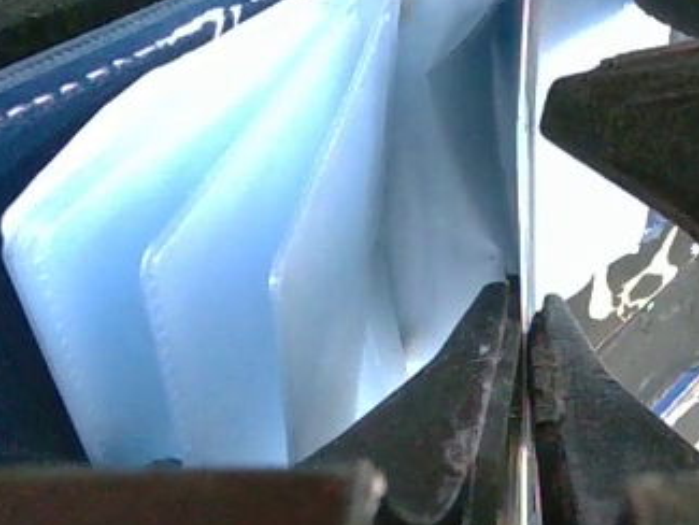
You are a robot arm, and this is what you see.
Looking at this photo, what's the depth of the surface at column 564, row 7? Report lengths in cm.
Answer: 15.5
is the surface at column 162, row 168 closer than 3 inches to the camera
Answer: no
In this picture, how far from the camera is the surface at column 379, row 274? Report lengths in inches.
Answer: 6.0
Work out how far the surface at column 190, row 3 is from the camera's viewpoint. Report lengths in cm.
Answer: 11.6
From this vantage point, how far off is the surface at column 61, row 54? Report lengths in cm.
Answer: 11.0
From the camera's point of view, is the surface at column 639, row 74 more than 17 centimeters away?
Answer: no
